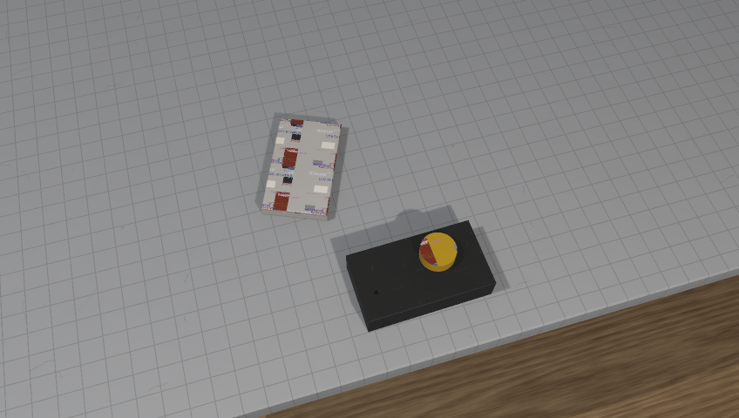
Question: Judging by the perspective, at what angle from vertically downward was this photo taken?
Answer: roughly 29°

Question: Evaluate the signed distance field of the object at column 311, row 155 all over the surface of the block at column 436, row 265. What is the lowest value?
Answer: roughly 5.5 cm

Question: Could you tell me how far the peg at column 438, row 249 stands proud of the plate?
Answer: roughly 1.3 cm

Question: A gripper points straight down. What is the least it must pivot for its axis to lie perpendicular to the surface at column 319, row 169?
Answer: roughly 0°

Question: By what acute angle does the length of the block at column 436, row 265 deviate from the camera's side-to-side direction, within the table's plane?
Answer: roughly 18°

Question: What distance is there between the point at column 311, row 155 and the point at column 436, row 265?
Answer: roughly 18.8 cm

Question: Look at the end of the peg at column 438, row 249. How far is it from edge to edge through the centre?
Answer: roughly 3.5 cm

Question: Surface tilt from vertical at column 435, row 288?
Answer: roughly 90°

